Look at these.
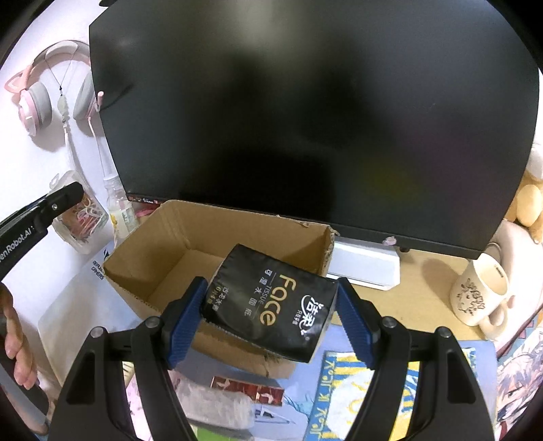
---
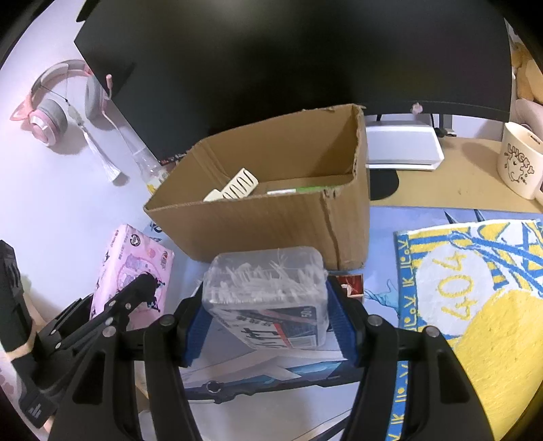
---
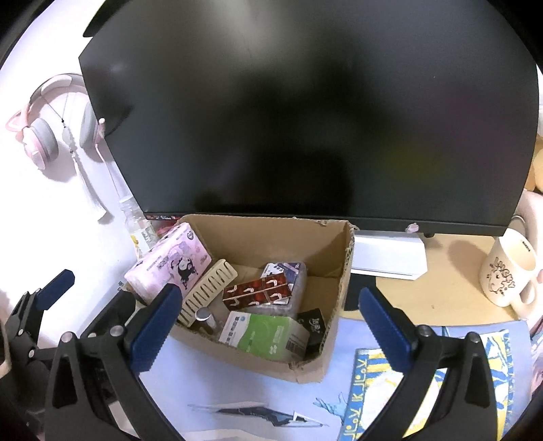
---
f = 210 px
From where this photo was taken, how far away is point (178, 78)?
0.165 meters.
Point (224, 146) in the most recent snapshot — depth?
0.212 meters.
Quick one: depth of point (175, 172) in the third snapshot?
0.260 meters.
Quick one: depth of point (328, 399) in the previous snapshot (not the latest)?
0.115 meters.
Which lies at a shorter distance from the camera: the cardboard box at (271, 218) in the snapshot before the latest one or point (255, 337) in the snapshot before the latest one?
Point (255, 337) in the snapshot before the latest one.
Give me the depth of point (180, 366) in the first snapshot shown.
0.189 meters.
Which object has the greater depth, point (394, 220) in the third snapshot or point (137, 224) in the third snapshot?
Point (137, 224) in the third snapshot.
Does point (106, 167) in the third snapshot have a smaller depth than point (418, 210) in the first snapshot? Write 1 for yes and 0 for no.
0
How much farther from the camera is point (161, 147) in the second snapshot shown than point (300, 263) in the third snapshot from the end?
0.057 meters.
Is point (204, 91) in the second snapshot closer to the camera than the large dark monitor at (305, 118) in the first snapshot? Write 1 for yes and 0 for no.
0
